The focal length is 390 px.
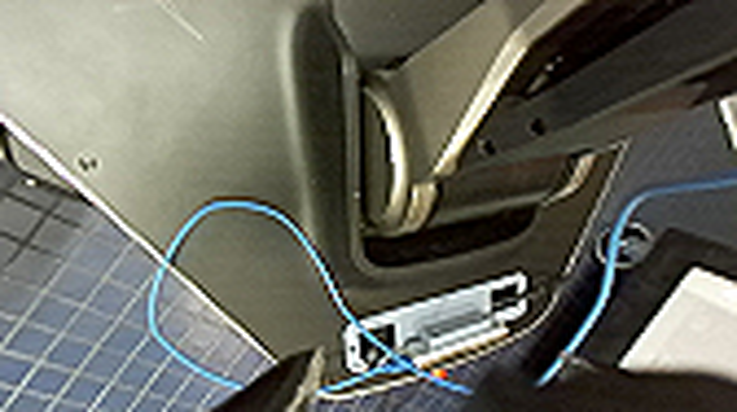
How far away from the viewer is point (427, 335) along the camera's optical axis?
1.247 feet

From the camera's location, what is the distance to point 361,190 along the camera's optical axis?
31.2cm

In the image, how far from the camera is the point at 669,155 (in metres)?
1.071

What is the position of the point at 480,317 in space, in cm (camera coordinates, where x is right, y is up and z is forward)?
(12.0, -10.3, 40.1)

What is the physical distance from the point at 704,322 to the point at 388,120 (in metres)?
0.933

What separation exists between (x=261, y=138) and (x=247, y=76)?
0.044 meters

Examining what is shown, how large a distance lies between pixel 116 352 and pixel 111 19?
1.812 ft

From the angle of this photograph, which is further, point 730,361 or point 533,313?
point 730,361

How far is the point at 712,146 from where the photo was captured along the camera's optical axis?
1128mm

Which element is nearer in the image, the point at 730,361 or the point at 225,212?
the point at 225,212

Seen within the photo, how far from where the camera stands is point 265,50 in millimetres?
285

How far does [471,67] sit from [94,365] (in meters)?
0.699

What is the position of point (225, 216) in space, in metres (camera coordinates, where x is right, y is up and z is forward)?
(-0.103, 0.000, 0.296)

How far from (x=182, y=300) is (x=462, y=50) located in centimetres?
59.2

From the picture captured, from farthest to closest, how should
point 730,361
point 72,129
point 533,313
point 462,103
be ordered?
point 730,361
point 533,313
point 72,129
point 462,103

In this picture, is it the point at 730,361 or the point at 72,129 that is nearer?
the point at 72,129

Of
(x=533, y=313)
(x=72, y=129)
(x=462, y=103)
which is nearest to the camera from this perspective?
(x=462, y=103)

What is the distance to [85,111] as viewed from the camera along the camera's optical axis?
9.85 inches

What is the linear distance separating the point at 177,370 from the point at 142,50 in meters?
0.579

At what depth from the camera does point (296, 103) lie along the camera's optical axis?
0.976 feet

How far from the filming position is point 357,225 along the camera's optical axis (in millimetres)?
310

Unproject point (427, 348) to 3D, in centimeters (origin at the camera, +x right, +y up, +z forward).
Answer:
(6.1, -12.5, 37.2)

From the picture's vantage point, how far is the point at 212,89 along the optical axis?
0.909ft
